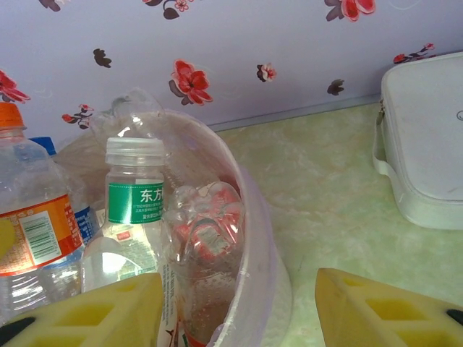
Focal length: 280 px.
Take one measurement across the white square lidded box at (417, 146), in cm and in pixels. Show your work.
Real size ≈ 26.0 cm
Endpoints: (417, 61), (417, 225)
Size in the image = 225 - 61 = 164 px
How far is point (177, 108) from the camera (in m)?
0.643
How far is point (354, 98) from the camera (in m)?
0.577
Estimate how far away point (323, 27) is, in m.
0.464
